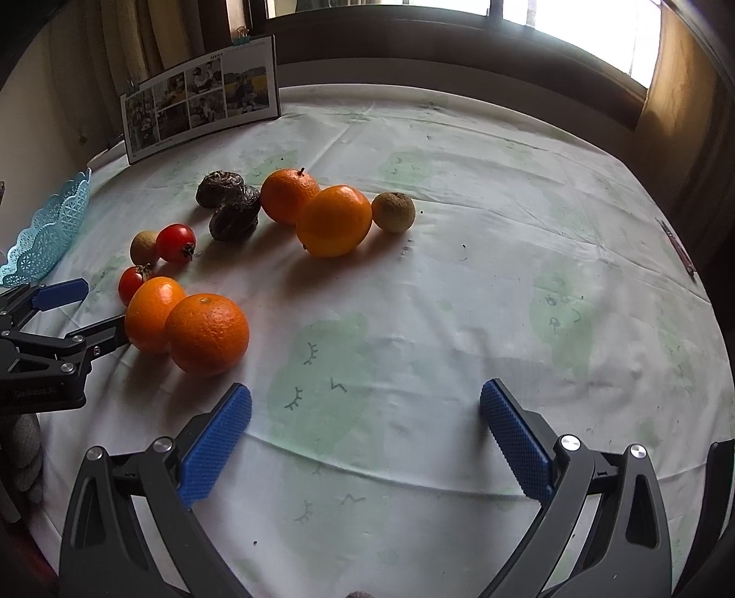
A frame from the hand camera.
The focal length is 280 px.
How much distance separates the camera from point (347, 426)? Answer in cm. I'd say 10.6 cm.
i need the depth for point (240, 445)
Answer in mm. About 101 mm from the camera.
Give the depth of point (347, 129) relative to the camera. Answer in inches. 11.1 in from the camera.
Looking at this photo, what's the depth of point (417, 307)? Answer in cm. Roughly 13.8 cm.
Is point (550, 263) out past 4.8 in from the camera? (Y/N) Y
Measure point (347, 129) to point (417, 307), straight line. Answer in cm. ~25.2 cm
